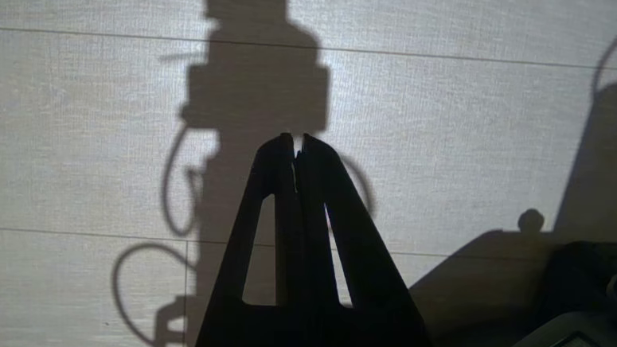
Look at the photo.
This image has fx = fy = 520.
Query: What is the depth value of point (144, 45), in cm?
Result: 47.0 cm
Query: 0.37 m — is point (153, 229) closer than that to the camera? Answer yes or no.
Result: No
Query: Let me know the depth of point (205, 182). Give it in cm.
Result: 50.4 cm
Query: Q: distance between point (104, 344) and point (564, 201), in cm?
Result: 49.7 cm
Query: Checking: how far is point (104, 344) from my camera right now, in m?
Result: 0.535 m
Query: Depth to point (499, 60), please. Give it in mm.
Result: 509 mm
